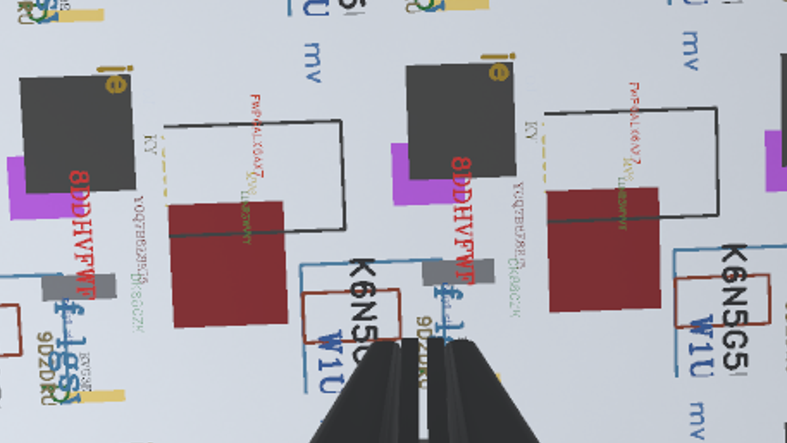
Q1. State the up/down offset of the point at (x=205, y=102) from the gripper's pointing line in the gripper's frame. (in inches) Answer in a sentence.
A1. The point at (x=205, y=102) is 0.8 in up.

Q2. How far should the hand move laterally to line up with the point at (x=205, y=102)? (in inches) Tell me briefly.
A2. For the point at (x=205, y=102): 1.7 in to the left.

Q3. Determine the lateral and vertical displacement of the end effector required to align it with the book at (x=348, y=185) in the end effector's frame. (in inches) Answer in a sentence.
A3. Translate 0.6 in to the left and 0.2 in up.

Q4. Can you tell how far the point at (x=205, y=102) is from the camera? (in inches) Tell me briefly.
A4. Roughly 8.0 in from the viewpoint.

Q5. What is the depth gap between the gripper fingertips and the book at (x=348, y=185), along the approach direction only? (in inches) Tell me briefly.
A5. Something like 2.7 in.

Q6. How much more must the gripper move forward for its fingers to be level with the point at (x=465, y=288)? (in inches) Tell me briefly.
A6. 2.5 in in the pointing direction.

Q7. How deep is the point at (x=276, y=293) relative to the fingertips, in the gripper's pointing direction? (in inches) Tell me briefly.
A7. Looks like 2.5 in.

